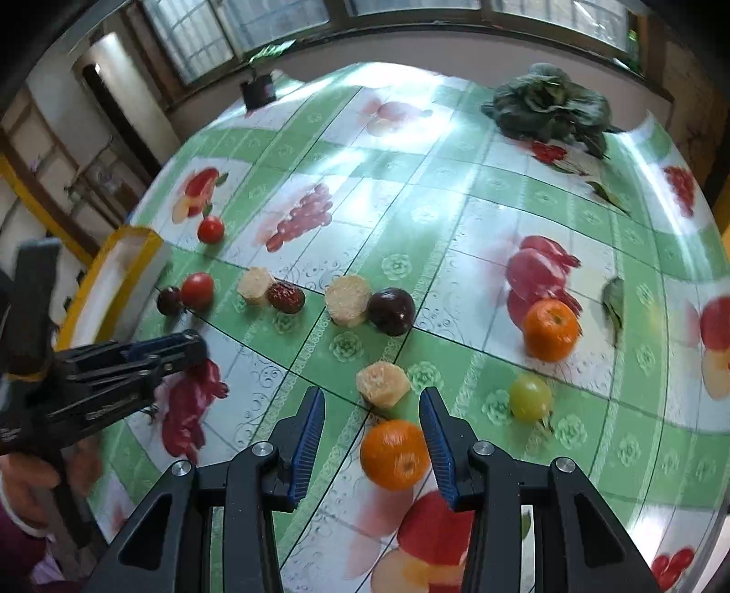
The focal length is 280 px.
The z-distance from the camera to point (460, 169) is 24 cm.
The Euclidean distance from point (482, 356) to point (171, 452) measures 24 cm.
The estimated distance from point (285, 441) to point (424, 162) is 28 cm.
Relative to the camera, point (424, 162) sits at a depth of 25 cm.
Point (582, 237) lies at roughly 18 cm from the camera.
Point (285, 441) is at a depth of 8 cm.
